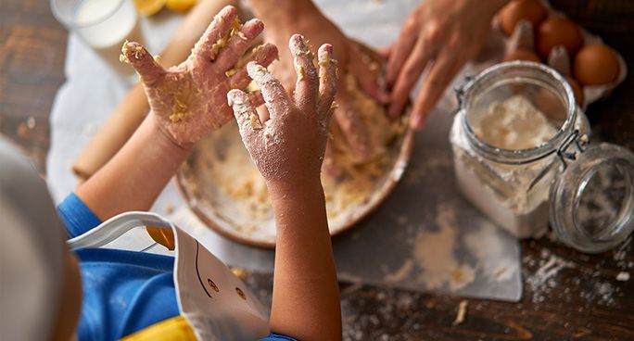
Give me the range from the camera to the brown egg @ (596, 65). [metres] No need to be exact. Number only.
1.18
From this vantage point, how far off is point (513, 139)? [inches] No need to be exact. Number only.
44
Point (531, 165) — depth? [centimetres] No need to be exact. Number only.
108
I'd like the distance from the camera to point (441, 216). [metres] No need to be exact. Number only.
1.21
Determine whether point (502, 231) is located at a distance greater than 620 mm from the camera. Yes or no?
yes
